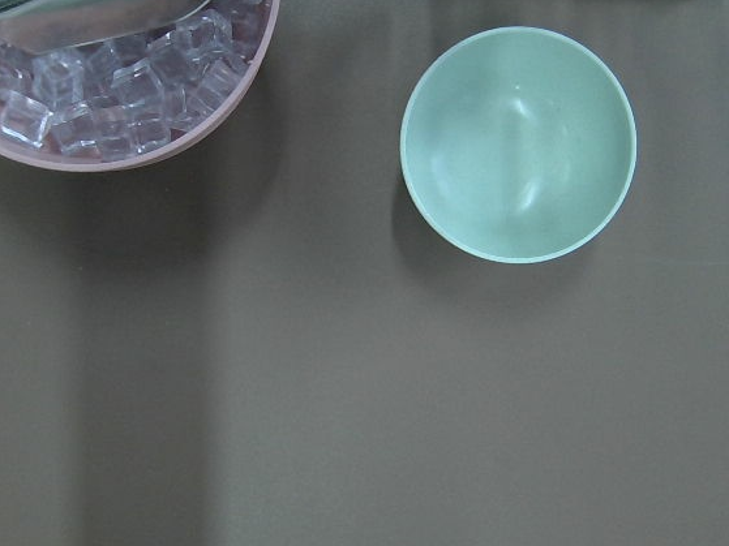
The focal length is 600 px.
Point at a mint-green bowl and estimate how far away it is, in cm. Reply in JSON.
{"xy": [518, 129], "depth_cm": 39.5}
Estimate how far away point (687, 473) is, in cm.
40.4
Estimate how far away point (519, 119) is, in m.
0.40
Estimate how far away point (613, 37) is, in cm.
40.2
